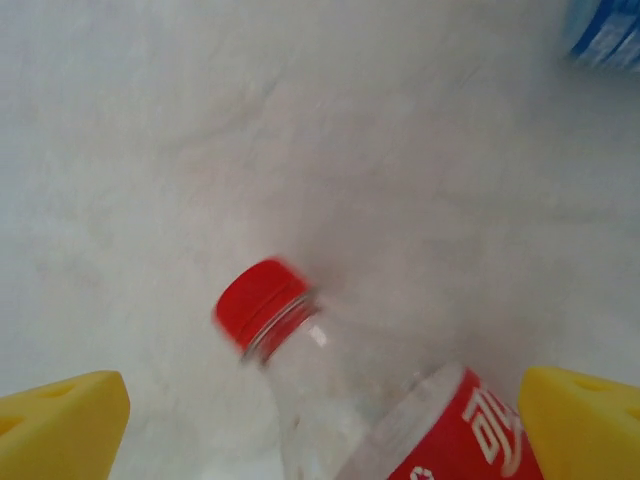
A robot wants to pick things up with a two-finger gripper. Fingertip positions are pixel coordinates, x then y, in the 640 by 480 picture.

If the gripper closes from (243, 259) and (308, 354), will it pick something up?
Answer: Yes

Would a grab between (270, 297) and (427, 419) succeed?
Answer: No

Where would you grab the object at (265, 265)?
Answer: [[259, 235], [291, 384]]

